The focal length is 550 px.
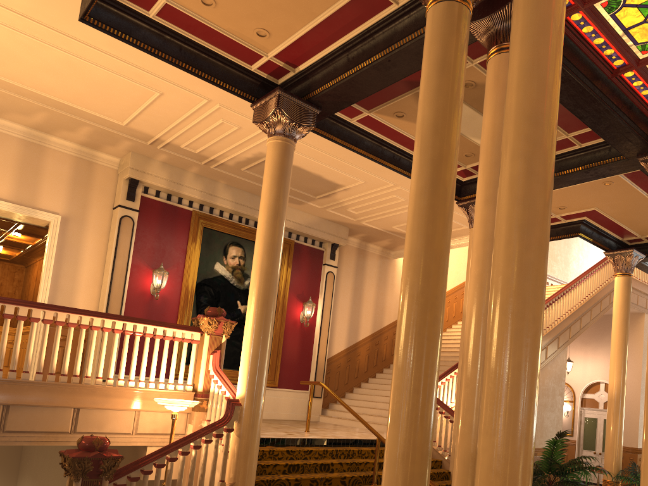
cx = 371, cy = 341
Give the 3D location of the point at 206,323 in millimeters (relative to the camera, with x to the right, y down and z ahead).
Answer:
(-2201, -237, 7521)

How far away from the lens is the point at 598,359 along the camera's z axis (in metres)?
18.9

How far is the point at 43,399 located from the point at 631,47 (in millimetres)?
7513

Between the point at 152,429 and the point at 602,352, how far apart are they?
15.9m

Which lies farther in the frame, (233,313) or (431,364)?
(233,313)

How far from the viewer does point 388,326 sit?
1537 centimetres

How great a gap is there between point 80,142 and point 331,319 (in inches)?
264

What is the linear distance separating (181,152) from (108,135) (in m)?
1.21

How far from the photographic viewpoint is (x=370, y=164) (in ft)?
31.9

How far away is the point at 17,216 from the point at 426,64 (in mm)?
8444

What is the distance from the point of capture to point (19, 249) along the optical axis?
12120 millimetres

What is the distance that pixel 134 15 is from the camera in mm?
6013

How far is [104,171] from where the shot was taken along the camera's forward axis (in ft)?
34.0

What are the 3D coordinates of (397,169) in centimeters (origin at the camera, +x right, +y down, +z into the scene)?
(44, -278, 893)

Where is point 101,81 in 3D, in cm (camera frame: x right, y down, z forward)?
(-380, -366, 777)

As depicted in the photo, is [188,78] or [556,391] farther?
[556,391]

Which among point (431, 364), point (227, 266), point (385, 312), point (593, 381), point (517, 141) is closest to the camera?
point (517, 141)

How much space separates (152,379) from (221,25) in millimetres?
4292

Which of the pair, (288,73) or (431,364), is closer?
(431,364)

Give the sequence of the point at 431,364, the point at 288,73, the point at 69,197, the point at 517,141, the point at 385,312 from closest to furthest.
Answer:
the point at 517,141 < the point at 431,364 < the point at 288,73 < the point at 69,197 < the point at 385,312

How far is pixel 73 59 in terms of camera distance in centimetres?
727

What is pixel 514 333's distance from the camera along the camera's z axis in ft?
11.1

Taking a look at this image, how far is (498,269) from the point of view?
349 cm
